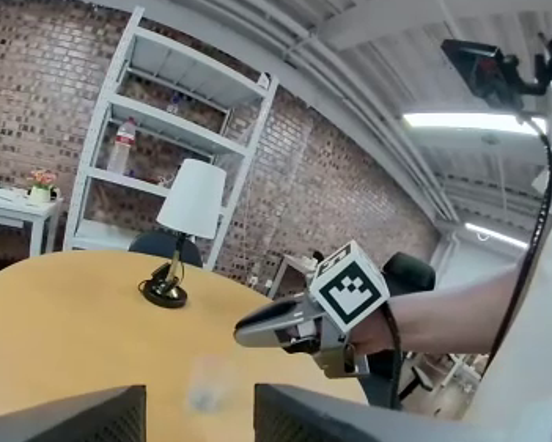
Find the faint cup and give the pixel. [208, 387]
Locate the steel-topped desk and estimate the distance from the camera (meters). not in the image
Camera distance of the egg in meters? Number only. not in the image
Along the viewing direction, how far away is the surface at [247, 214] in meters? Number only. 2.52
